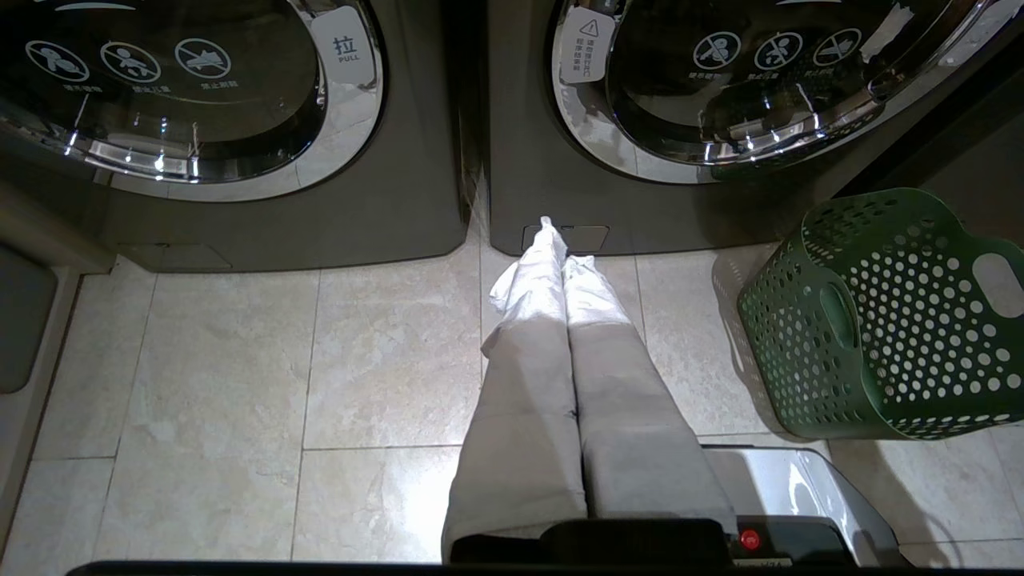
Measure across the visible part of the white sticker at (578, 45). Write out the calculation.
Actual size: about 5.4 cm
Edge pixels: (562, 42), (607, 52)
Size in pixels = sqrt((607 - 562)^2 + (52 - 42)^2) = 46 px
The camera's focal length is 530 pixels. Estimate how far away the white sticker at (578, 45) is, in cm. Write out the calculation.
Depth = focal length * actual size / size in pixels = 530 * 5.4 / 46 = 62.2 cm
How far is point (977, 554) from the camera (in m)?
0.95
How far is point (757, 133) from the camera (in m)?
0.78
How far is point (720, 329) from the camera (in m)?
1.10
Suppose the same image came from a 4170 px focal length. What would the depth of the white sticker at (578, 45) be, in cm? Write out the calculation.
Depth = focal length * actual size / size in pixels = 4170 * 5.4 / 46 = 489.5 cm
